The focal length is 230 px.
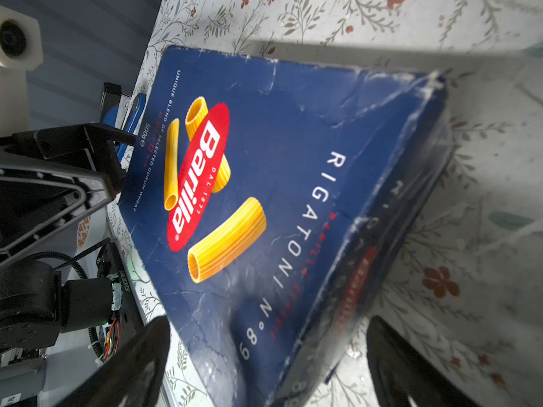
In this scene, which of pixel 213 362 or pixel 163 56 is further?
pixel 163 56

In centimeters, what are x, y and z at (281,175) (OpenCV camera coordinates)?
(0.4, -1.1, 9.5)

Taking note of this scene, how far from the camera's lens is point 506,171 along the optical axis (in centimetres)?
10.3

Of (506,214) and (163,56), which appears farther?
(163,56)

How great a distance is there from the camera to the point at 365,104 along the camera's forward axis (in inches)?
2.88

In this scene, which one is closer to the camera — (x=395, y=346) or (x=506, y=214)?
(x=395, y=346)

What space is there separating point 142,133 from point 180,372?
21.9 centimetres

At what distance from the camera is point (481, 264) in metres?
0.104

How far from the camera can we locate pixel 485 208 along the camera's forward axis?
105mm

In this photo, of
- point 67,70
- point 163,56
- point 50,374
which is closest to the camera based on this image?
point 163,56

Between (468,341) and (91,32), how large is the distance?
64.0 cm

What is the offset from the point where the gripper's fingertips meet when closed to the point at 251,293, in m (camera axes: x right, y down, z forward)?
(-0.006, -0.013, 0.002)

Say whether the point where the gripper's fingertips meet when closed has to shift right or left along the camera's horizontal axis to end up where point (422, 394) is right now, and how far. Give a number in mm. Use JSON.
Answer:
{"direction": "right", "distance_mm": 45}

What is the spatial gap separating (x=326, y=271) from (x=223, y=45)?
0.280m

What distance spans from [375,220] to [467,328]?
0.078 m

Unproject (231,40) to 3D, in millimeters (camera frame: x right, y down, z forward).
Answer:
(-45, -171, 253)

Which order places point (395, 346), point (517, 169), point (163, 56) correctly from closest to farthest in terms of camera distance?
point (395, 346)
point (517, 169)
point (163, 56)

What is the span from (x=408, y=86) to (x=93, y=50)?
0.586 meters

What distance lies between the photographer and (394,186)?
0.230 feet

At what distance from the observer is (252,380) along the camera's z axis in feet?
0.291

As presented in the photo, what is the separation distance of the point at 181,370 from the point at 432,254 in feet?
0.804

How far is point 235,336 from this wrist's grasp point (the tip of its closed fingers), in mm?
15

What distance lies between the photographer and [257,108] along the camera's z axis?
0.107 m

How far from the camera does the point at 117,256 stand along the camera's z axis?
1.230ft

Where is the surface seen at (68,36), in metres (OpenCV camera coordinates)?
(-0.369, -0.285, 0.402)

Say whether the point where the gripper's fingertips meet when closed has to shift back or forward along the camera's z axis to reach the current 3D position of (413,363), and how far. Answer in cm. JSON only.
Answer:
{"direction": "back", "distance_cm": 2.5}

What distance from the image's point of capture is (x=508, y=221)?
10.0cm
